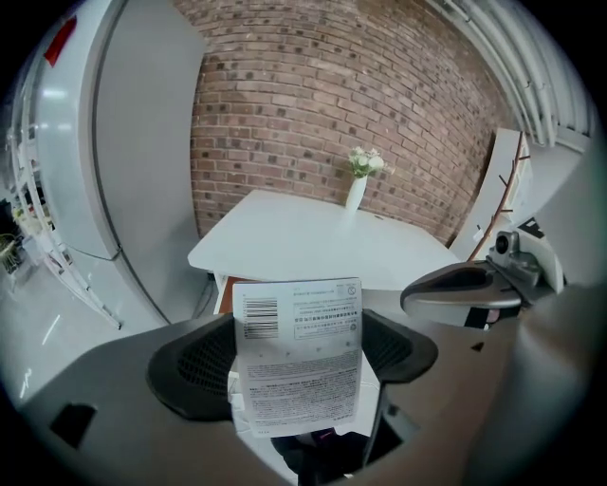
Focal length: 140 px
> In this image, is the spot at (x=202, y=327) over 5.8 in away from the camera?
no
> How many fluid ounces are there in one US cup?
8 fluid ounces
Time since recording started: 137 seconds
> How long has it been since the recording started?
It has been 137 seconds since the recording started.
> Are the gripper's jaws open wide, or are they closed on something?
The jaws are closed on a pale packet with printed text.
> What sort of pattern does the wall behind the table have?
The wall has a pattern of reddish-brown bricks with pale mortar lines.
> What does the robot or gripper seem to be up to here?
It seems to be picking up or moving an item near a white table.
